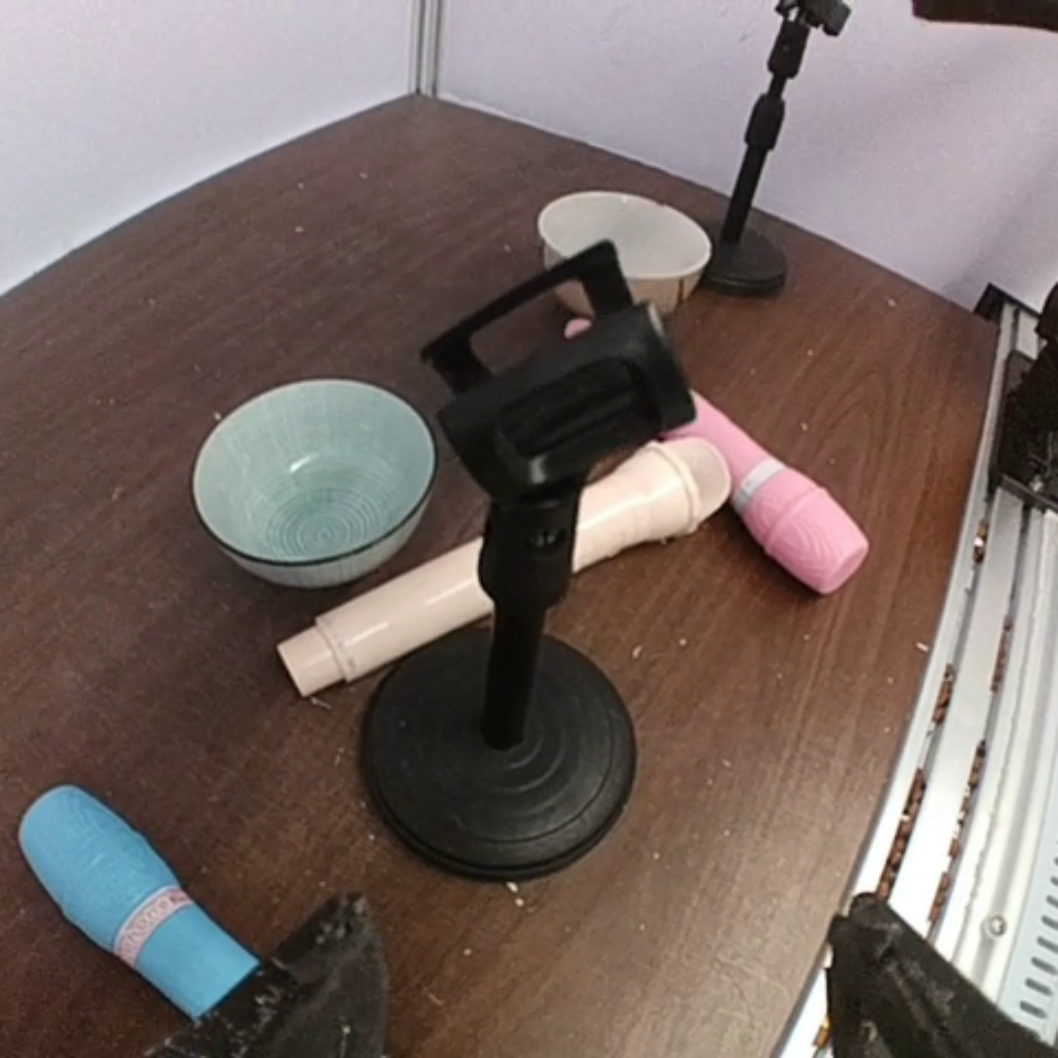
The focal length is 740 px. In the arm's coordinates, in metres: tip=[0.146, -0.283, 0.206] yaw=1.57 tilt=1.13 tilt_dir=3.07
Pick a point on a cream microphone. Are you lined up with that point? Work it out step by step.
Cream microphone: at (671, 486)
Spot straight below the gripper: (530, 1021)
Error right in the picture ≈ 0.052 m
Error up in the picture ≈ 0.235 m
Picture right, in the arm's axes = (cos(yaw), sin(yaw)) = (cos(1.57), sin(1.57)) = (0.001, 1.000)
Picture up, in the arm's axes = (-sin(yaw), cos(yaw)) = (-1.000, 0.001)
Move = error right × picture right + error up × picture up = 0.052 × (0.001, 1.000) + 0.235 × (-1.000, 0.001) = (-0.235, 0.052) m
New position = tip + move = (0.146, -0.283) + (-0.235, 0.052) = (-0.089, -0.231) m
Distance to move = √((-0.235)² + 0.052²) = 0.241 m
Lined up (within 0.02 m)? 0.241 ≥ 0.02, so no
